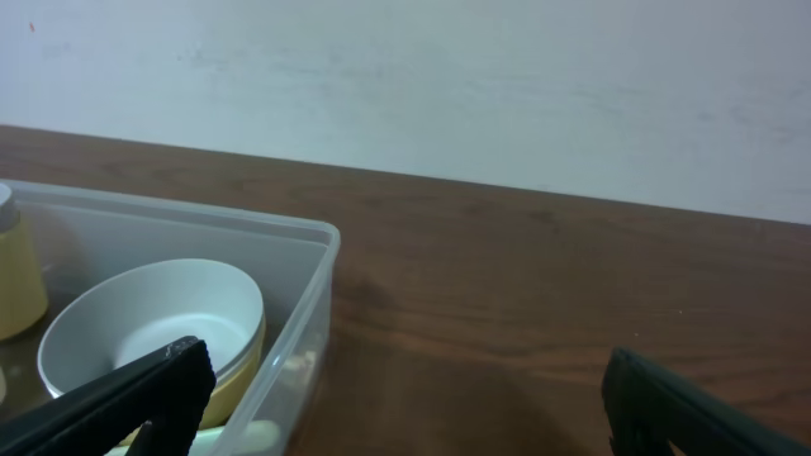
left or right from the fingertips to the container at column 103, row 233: left
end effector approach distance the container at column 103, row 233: 8.3 in
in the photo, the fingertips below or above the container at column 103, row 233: below
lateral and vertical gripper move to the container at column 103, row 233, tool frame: left by 9.1 in / down by 2.6 in
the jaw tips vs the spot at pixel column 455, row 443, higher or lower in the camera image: higher
